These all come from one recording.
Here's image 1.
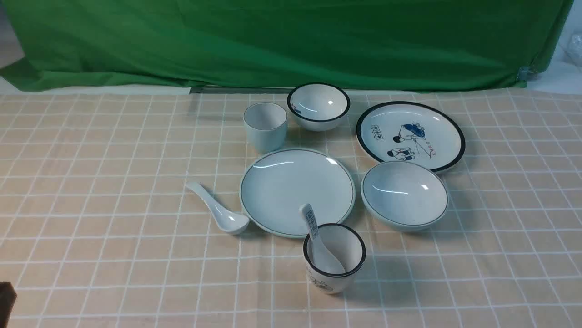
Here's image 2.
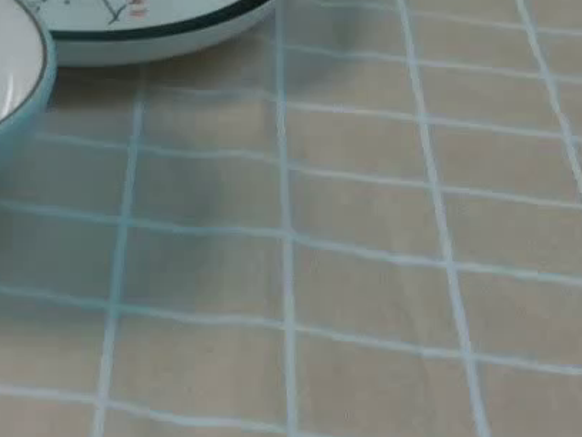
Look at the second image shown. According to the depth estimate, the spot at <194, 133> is 16.6 in from the camera.
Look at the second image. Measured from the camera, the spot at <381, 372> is 13.6 in away.
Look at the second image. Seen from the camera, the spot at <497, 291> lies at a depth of 15.1 in.
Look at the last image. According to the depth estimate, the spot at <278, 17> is 19.4 in from the camera.
